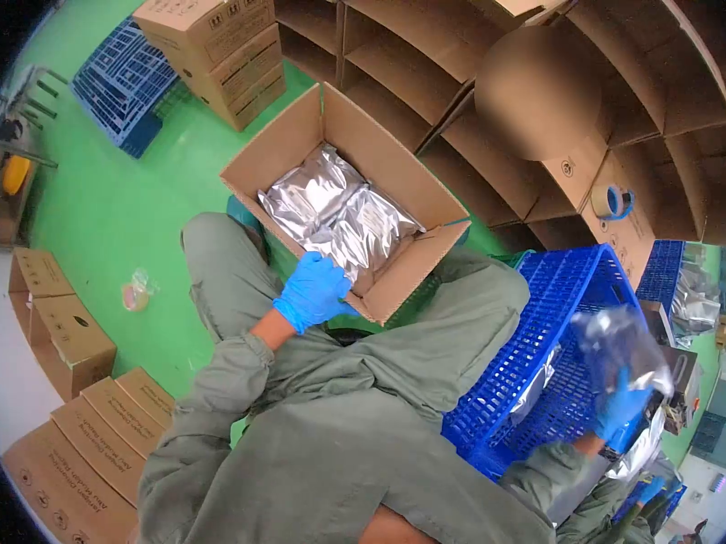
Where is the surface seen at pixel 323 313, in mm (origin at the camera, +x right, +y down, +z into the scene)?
(-62, 63, 425)

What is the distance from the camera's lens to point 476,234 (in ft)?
3.209

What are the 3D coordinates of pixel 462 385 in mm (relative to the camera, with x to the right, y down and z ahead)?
(185, 215, 469)

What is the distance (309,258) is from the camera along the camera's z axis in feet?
1.408

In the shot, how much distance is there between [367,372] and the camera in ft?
1.528

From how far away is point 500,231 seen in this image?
0.995 m

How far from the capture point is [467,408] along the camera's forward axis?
529 mm

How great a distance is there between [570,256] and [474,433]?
47.4cm

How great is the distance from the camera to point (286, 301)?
0.416 metres

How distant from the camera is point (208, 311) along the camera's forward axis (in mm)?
400

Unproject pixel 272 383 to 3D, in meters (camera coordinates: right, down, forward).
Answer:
(-0.156, 0.187, 0.429)

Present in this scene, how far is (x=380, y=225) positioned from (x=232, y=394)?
1.663 ft

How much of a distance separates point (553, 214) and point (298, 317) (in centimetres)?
66.4

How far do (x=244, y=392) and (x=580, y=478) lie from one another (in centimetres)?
56.5

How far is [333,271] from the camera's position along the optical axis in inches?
17.18

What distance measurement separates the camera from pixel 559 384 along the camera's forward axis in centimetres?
67.1
